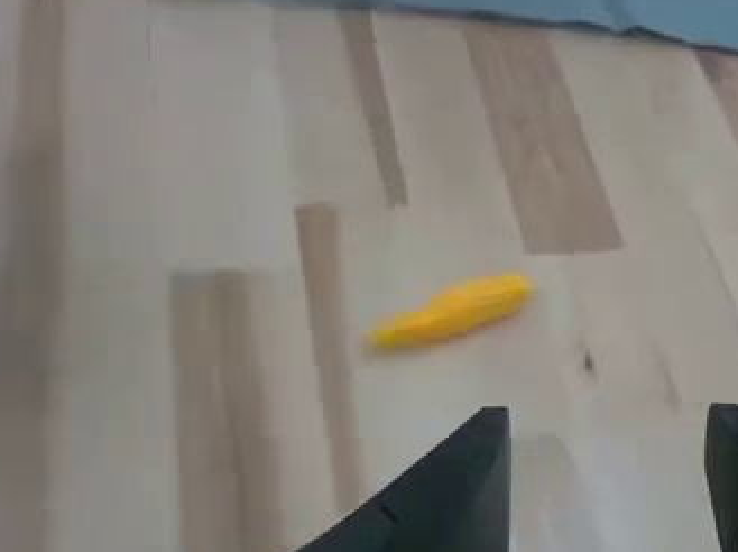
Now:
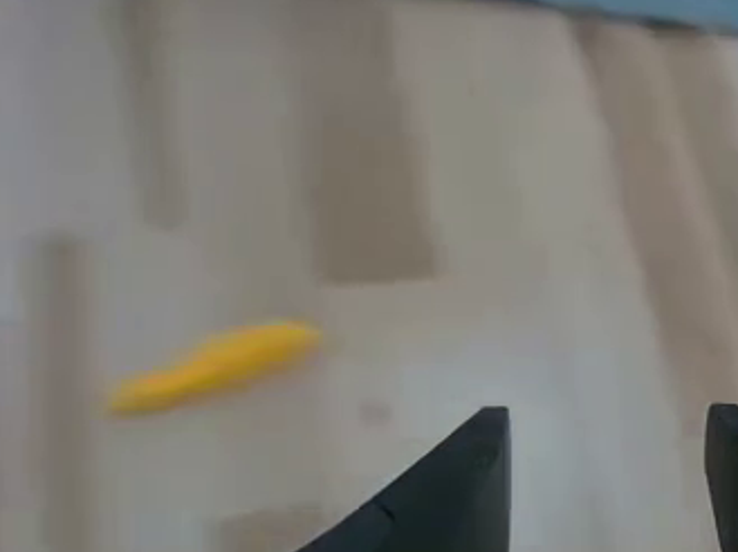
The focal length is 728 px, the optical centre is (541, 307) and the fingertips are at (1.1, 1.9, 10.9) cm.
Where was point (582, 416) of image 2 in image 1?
out of view
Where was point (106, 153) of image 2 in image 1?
[346, 144]
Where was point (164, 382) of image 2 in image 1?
[408, 324]
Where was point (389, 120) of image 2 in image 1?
[564, 126]
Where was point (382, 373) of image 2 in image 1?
[584, 326]
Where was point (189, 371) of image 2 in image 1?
[428, 316]
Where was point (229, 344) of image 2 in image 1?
[458, 295]
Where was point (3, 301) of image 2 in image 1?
[276, 256]
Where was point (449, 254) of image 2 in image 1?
[630, 232]
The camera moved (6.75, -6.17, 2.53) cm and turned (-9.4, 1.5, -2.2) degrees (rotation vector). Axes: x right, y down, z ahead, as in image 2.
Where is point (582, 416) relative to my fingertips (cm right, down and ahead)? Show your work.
In image 1: out of view, so can't triangulate
Depth ≈ 28.1 cm
Right of the camera = (x − centre x) × depth / focal length = (582 − 541) × 28.1 / 728 = 1.6 cm
Down from the camera = (y − centre y) × depth / focal length = (416 − 307) × 28.1 / 728 = 4.2 cm
Offset = (right, down, depth) − fingertips = (1.6, 4.2, 28.1) − (1.1, 1.9, 10.9) = (0.5, 2.3, 17.2) cm
If I closed now, would that point be between the fingertips? no
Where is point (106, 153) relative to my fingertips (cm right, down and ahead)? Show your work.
In image 1: (346, 144)
Lens distortion: small
Without the rotation = (346, 144) rotated by (9.4, -1.5, 2.2) degrees = (323, 2)
Parallax in x = 323 − 106 = 217 px
Pixels from centre = 323 − 541 = -218 px
Depth = (focal length × move right − pixels from centre × move ahead) / parallax = (728 × 6.75 − (-218) × 2.53) / 217 = (4914 − (-551.54)) / 217 = 5465.54 / 217 = 25.2 cm
Right of the camera ≈ -15.2 cm
Down from the camera ≈ -5.4 cm
Offset = (right, down, depth) − fingertips = (-15.2, -5.4, 25.2) − (1.1, 1.9, 10.9) = (-16.3, -7.3, 14.3) cm
If I closed now, would that point be between the fingertips? no
